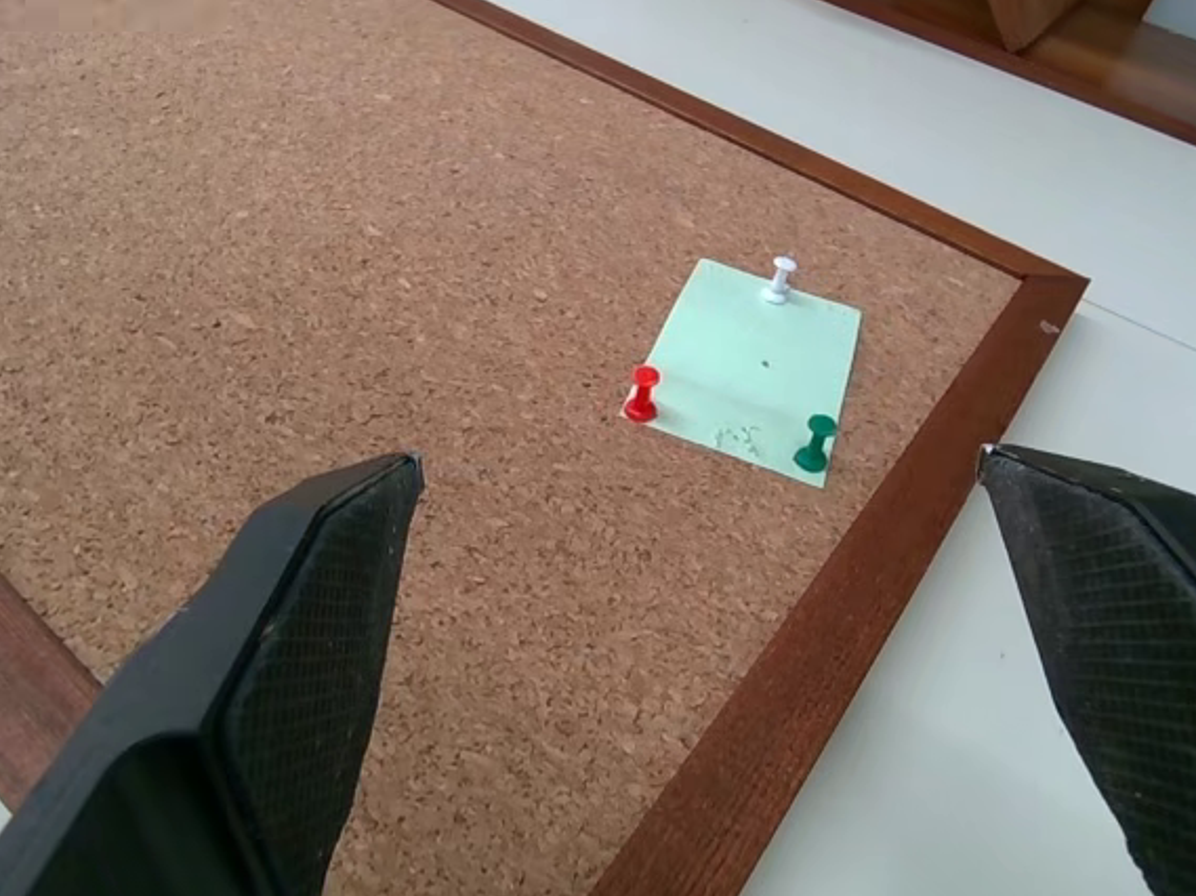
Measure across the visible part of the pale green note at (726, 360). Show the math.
Physical span: about 4.9 cm
Edges: (659, 338), (841, 399)
Span in pixels = sqrt((841 - 659)^2 + (399 - 338)^2) = 192 px
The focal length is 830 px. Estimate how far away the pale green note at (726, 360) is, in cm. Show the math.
Depth = focal length * physical span / span in pixels = 830 * 4.9 / 192 = 21.2 cm
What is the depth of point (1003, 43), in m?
0.462
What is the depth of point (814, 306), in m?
0.241
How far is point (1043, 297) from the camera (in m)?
0.262
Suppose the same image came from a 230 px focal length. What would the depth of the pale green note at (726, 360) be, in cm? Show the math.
Depth = focal length * physical span / span in pixels = 230 * 4.9 / 192 = 5.9 cm
